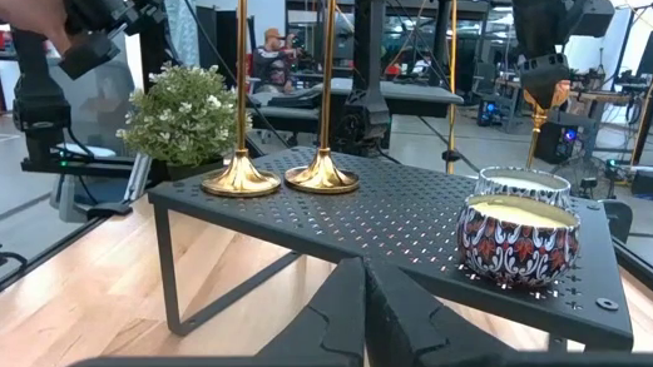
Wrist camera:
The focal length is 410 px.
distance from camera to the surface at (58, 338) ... 34.6 cm
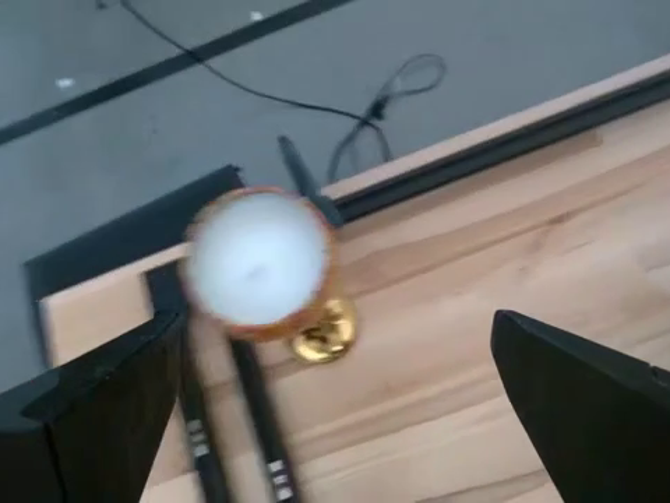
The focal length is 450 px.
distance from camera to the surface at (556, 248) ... 39.7 cm
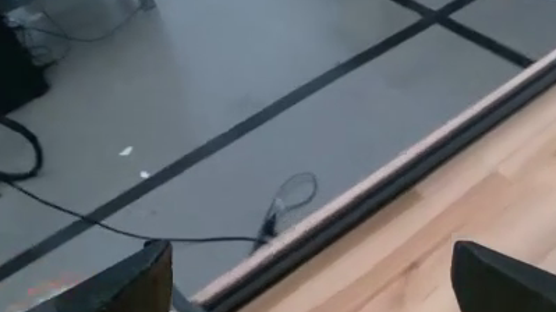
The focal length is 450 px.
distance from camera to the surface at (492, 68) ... 184.2 cm
